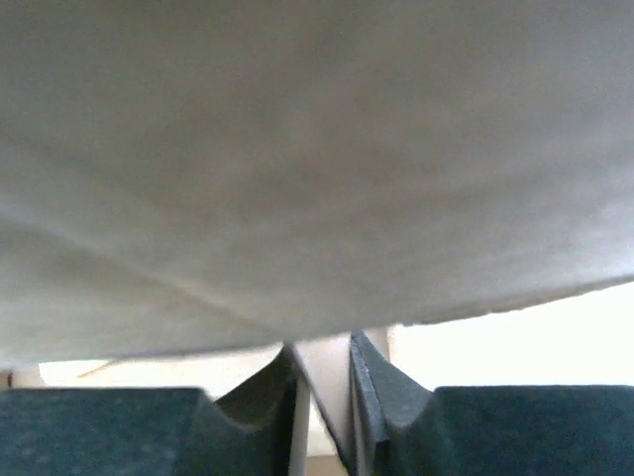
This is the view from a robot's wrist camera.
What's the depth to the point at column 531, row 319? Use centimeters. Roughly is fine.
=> Maybe 22 centimeters.
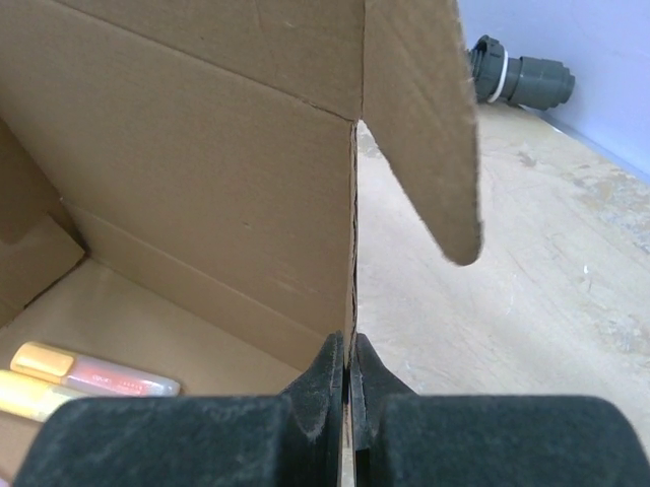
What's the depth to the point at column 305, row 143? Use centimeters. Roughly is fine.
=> Maybe 14 centimeters.
